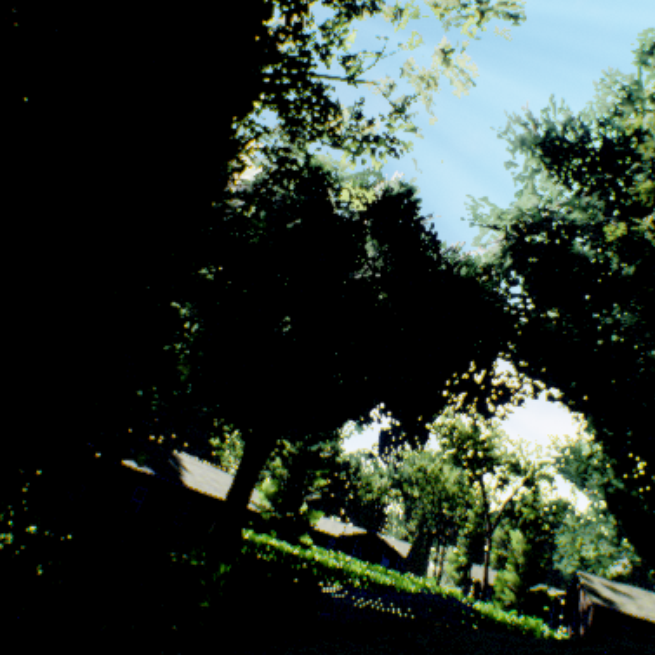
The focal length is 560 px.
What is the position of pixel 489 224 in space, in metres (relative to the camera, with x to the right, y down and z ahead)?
(9.82, -6.23, 32.24)

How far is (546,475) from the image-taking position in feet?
199

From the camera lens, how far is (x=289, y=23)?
12502 mm

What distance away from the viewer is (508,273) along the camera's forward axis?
107ft

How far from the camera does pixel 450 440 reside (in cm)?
5926

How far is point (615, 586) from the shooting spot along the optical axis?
152ft

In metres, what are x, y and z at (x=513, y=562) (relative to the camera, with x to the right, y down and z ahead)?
(22.26, 27.38, 66.60)

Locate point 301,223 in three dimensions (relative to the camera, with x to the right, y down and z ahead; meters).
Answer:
(-1.47, -6.53, 34.10)

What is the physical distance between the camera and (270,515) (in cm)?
6747

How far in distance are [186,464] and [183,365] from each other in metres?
29.6

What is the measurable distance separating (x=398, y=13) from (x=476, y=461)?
185 ft

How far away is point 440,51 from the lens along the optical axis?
12.9 metres

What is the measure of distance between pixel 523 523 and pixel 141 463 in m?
49.2

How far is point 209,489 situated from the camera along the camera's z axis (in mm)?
42960

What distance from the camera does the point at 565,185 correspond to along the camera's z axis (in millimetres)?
31671
